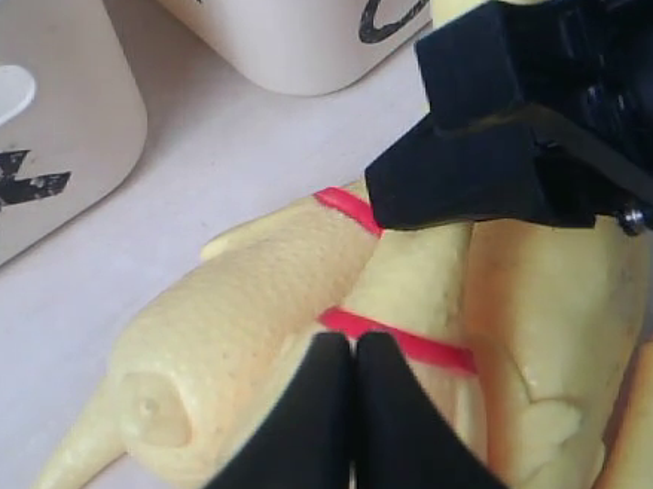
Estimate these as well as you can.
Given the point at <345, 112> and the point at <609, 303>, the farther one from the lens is the point at <345, 112>.
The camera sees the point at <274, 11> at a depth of 309mm.
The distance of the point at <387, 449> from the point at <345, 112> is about 307mm.
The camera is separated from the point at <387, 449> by 84mm.
